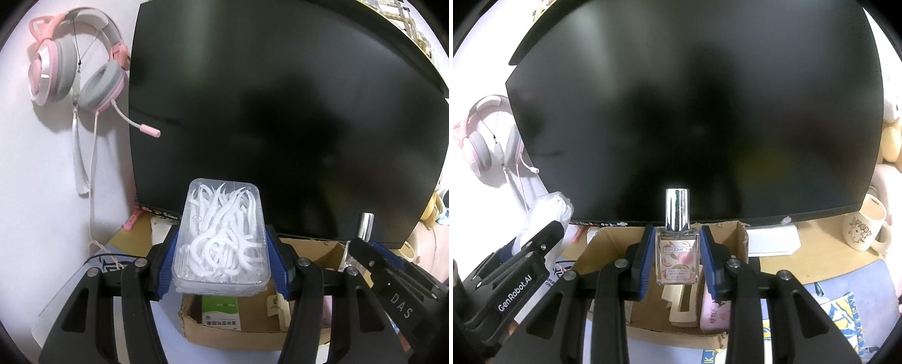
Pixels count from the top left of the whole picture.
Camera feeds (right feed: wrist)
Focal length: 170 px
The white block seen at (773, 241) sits 10 inches from the camera.
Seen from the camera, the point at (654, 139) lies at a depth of 7 inches.
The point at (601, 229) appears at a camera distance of 11 inches.
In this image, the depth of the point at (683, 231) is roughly 5 inches.
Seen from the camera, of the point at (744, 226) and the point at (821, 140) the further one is the point at (744, 226).
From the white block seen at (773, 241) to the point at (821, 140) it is 7 inches.
